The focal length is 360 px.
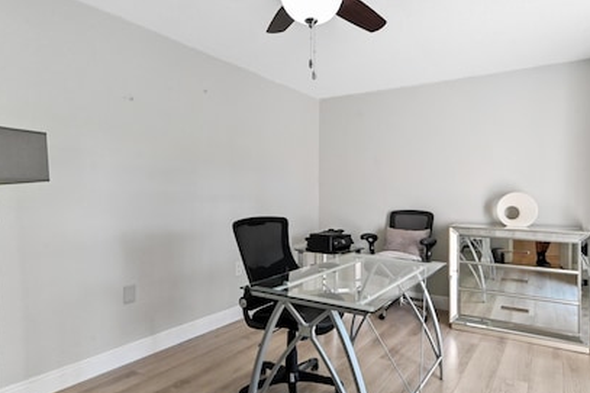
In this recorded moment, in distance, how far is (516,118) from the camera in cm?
331

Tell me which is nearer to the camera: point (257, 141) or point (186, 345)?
point (186, 345)

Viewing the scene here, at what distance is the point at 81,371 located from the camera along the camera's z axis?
244cm

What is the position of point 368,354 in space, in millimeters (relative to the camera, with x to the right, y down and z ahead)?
(570, 1196, 2636)

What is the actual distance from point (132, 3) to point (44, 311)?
77.6 inches

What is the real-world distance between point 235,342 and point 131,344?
29.5 inches

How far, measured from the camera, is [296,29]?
2712 millimetres

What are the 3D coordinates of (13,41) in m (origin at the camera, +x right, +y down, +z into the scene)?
(-1.55, -0.86, 2.24)

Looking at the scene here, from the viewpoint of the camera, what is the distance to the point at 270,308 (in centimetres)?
215

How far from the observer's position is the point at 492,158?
3434mm

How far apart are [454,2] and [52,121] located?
8.35 ft

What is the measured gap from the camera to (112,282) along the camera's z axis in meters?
2.62

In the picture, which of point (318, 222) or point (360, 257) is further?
point (318, 222)

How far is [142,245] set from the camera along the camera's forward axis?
280 cm

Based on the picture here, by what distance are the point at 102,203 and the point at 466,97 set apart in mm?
3365

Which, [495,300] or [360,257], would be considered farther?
[495,300]

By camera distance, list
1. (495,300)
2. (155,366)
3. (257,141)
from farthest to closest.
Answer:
(257,141) > (495,300) > (155,366)

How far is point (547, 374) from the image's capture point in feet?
7.27

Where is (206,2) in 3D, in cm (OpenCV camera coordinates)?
(-53, -120, 239)

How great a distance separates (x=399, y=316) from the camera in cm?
346

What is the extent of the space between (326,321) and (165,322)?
5.35 feet

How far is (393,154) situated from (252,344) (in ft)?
8.17

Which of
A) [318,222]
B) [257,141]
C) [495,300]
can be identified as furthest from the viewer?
[318,222]
